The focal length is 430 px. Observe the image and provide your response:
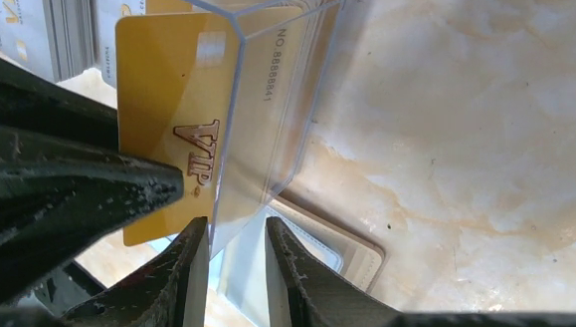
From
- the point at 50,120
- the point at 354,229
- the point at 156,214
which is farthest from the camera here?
the point at 354,229

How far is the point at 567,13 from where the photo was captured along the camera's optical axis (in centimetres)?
12.2

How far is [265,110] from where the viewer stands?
0.473 ft

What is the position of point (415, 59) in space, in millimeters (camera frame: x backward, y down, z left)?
(-148, -35, -42)

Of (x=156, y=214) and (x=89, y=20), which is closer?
(x=156, y=214)

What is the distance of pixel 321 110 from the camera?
17.6 centimetres

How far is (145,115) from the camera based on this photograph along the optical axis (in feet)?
0.395

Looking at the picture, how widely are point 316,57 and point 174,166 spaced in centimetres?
6.6

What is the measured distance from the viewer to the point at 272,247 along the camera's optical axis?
0.120m

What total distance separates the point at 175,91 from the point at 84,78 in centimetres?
16.6

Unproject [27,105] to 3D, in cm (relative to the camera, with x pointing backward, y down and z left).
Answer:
(-10.0, -1.4, 6.4)

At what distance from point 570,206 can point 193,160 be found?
12.0cm

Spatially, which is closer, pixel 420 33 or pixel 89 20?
pixel 420 33

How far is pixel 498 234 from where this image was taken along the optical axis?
16.1 cm

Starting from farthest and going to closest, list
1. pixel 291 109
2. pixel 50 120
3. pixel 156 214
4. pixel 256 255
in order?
pixel 256 255, pixel 291 109, pixel 156 214, pixel 50 120

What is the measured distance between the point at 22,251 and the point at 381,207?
132 mm

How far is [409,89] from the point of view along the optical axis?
0.154m

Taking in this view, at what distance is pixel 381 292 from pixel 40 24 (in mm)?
208

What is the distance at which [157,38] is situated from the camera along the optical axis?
112 mm

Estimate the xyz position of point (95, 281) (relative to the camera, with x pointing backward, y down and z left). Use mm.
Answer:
(-414, 118, 193)

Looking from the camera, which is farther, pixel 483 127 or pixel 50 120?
pixel 483 127

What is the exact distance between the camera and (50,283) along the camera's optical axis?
459 mm

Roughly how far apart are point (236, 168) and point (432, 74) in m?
0.073
